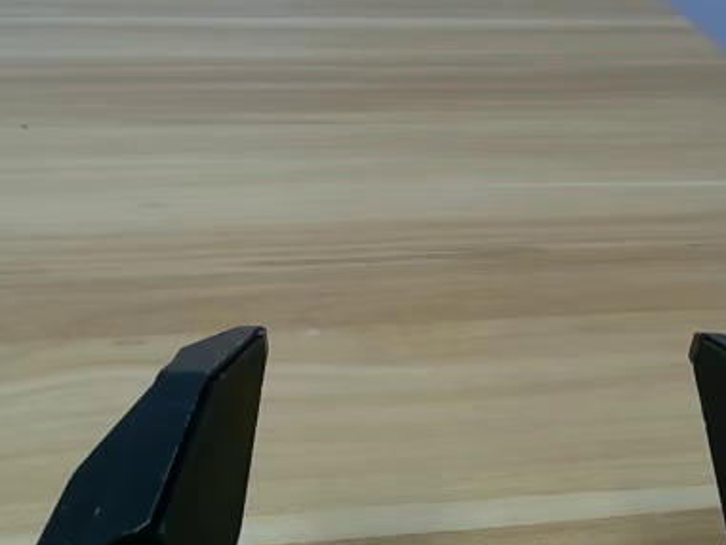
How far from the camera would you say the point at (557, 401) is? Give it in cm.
21.4 cm
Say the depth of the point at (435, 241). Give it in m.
0.273 m
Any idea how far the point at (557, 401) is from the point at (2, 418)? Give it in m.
0.155 m
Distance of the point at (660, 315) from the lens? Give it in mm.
245 mm
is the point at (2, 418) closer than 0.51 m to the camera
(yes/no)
yes
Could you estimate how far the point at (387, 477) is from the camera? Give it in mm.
192 mm
